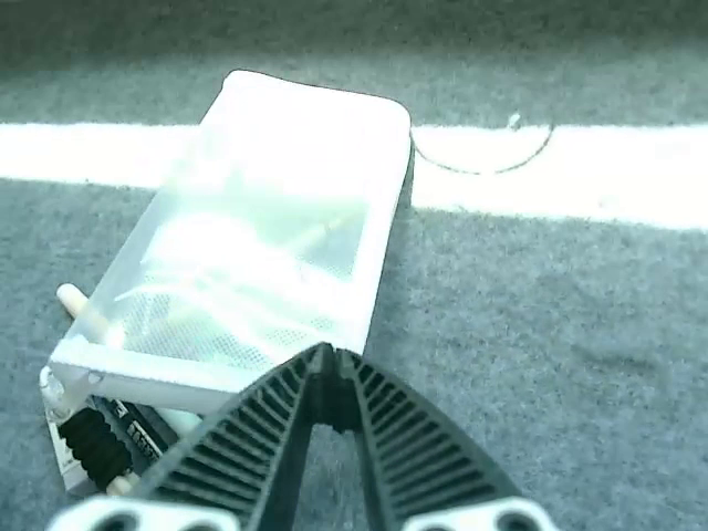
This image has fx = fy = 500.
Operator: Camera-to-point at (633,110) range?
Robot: 31.1 cm
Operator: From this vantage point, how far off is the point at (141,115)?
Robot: 37.4 cm
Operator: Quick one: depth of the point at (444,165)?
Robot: 30.7 cm
